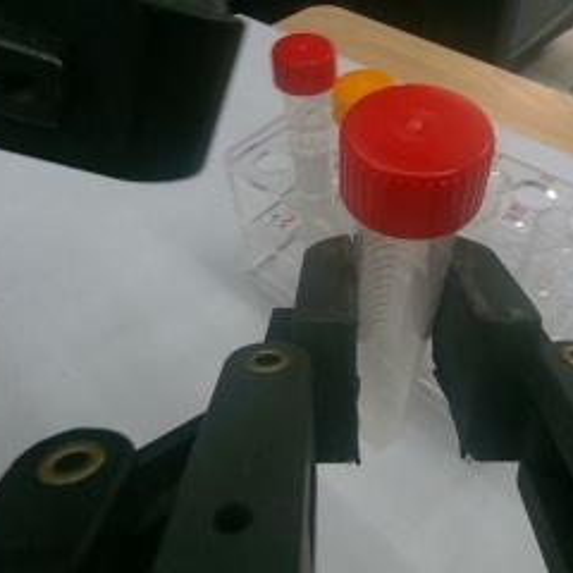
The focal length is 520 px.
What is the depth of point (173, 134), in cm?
6.1
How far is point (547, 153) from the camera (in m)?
0.334
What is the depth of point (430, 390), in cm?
23.0
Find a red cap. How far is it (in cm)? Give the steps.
Position in the image: (416, 130)
Edges: (416, 87), (416, 237)
Size in the image = 237 - 87 = 150 px
True size ≈ 1.9 cm
Depth = focal length · true size / size in the image = 520 · 1.9 / 150 = 6.6 cm
